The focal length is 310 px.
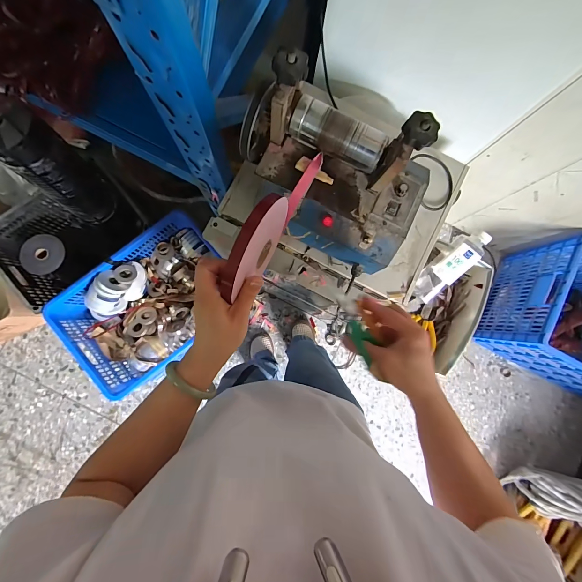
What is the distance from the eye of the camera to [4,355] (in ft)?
4.33

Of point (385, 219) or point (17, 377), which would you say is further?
point (17, 377)

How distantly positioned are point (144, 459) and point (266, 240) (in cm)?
29.3

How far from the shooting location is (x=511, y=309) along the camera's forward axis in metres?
1.30

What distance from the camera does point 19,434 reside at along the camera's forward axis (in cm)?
129.1

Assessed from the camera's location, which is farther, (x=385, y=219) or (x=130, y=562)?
(x=385, y=219)

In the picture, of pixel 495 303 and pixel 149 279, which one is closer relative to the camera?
pixel 149 279

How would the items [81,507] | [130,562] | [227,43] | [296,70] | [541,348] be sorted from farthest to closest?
[541,348], [227,43], [296,70], [81,507], [130,562]

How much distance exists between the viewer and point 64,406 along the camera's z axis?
4.299ft

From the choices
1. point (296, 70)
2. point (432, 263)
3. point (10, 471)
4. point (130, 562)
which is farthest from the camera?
point (10, 471)

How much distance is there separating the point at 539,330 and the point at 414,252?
84.7 centimetres

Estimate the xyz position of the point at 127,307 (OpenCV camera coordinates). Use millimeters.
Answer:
(-664, 66, 1245)

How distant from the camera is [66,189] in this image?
93.7cm

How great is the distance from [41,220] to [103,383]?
2.244 ft

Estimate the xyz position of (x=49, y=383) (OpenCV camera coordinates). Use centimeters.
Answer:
(-103.4, 39.7, 131.3)

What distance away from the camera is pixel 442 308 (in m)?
0.78

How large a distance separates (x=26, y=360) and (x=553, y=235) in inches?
89.14

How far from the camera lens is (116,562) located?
0.624 feet

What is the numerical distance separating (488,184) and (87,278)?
1.49 metres

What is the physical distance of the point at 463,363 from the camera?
4.804ft

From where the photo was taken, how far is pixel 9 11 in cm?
50.1

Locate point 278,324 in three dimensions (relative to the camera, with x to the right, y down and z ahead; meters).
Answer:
(-0.057, 0.152, 1.405)

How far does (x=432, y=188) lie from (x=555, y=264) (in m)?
0.91
